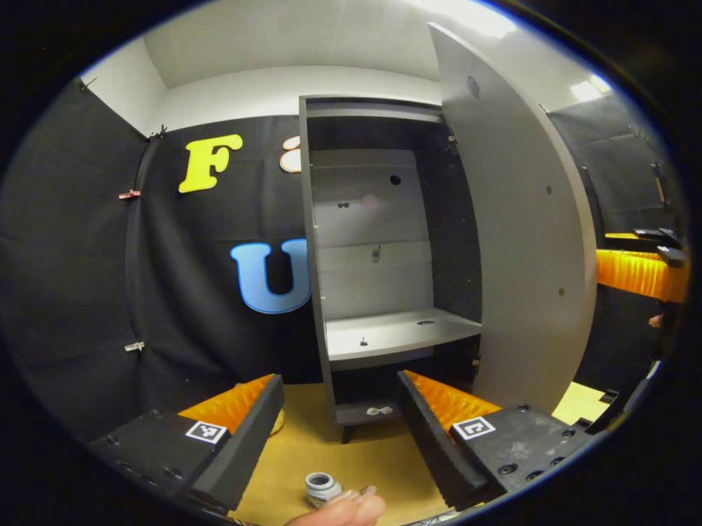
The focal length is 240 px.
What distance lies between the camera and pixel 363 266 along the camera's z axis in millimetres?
721

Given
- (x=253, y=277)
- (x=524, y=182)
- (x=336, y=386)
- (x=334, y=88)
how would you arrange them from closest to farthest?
(x=524, y=182) < (x=336, y=386) < (x=253, y=277) < (x=334, y=88)

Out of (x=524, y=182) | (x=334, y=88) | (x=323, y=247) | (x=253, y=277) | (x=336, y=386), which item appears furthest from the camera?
(x=334, y=88)

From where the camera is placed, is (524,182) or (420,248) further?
(420,248)

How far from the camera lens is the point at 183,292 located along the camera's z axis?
753mm

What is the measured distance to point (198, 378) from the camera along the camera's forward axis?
0.747 meters

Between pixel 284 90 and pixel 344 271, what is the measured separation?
1182 millimetres

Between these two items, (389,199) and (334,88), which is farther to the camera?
(334,88)

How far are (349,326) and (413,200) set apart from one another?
0.492 m

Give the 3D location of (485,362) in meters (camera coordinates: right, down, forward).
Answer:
(0.314, 0.256, 0.428)

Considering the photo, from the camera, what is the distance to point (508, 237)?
0.371m

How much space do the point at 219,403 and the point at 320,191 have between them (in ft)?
2.325

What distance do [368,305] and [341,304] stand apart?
0.273 ft

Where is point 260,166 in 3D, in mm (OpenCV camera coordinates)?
(-379, -471, 873)

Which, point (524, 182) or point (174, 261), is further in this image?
point (174, 261)

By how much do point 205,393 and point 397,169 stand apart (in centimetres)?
131.1

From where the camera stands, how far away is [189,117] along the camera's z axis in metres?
0.780

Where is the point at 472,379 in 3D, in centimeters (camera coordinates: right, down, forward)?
(31.3, 32.8, 46.4)

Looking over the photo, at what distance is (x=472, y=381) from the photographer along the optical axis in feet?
1.526

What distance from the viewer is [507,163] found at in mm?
325

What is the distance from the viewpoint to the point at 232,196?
0.830 m

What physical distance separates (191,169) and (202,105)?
0.526m

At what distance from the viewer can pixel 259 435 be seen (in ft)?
0.270
